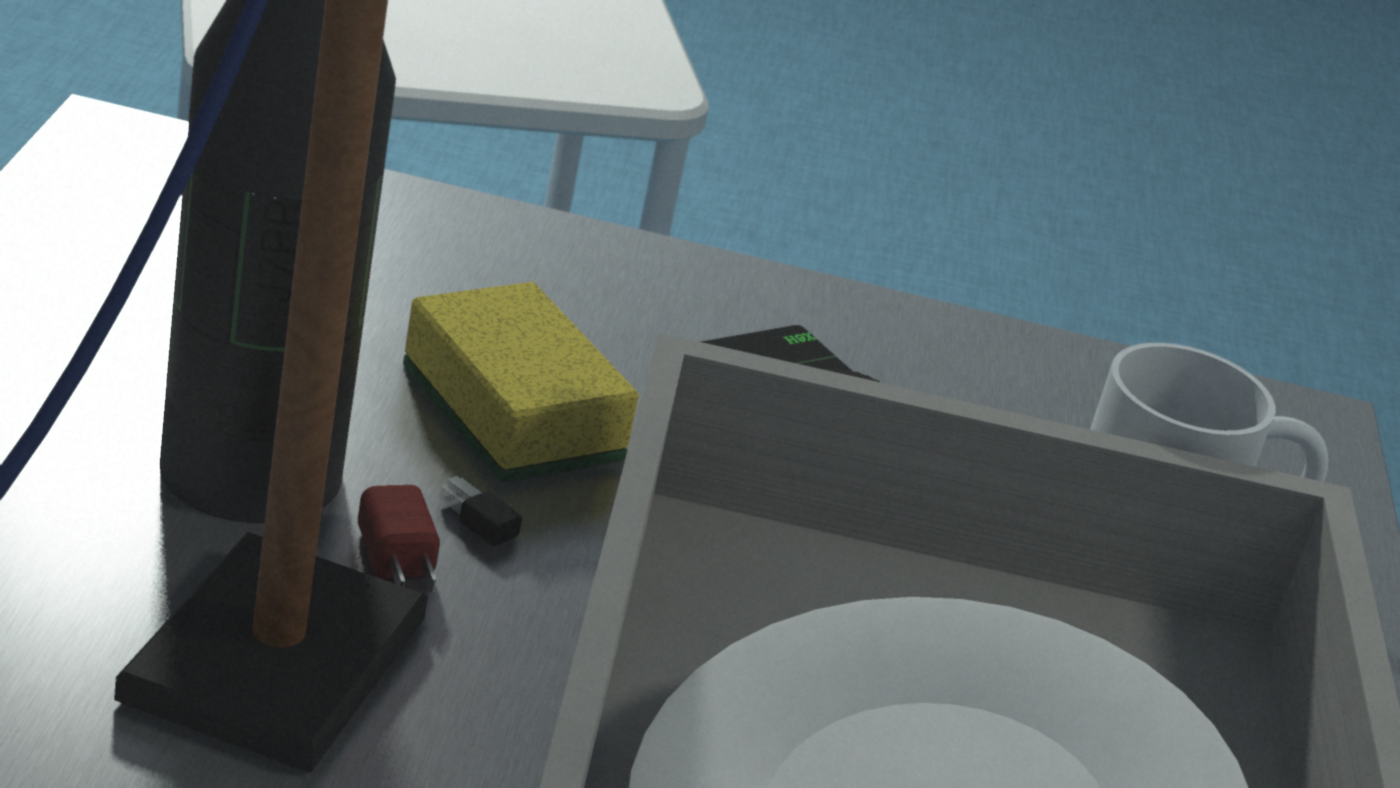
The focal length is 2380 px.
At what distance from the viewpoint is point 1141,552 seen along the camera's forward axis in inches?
40.18

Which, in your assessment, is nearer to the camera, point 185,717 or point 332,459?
point 185,717

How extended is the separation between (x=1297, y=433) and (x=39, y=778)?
55.4 cm

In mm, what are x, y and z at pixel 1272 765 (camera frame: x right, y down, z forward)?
(230, 149, 954)

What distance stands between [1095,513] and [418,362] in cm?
30.8

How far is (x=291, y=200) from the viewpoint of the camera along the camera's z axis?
34.98 inches

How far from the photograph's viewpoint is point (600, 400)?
1.028 m

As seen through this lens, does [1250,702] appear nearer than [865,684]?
No

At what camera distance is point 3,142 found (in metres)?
2.684

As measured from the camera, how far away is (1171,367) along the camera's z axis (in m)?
1.073

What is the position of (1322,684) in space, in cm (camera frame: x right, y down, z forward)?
(24.6, 11.5, 93.8)

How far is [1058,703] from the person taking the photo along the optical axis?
87.4 cm

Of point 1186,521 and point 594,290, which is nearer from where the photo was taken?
point 1186,521

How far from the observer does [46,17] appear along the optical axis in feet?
9.758

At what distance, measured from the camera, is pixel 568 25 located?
6.913 feet

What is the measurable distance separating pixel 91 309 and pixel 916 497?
0.382 metres

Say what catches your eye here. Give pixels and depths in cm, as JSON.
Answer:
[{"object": "sponge", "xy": [519, 380], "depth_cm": 102.7}, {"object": "charger", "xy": [399, 533], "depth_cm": 94.1}]

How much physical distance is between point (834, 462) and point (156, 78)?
6.725ft
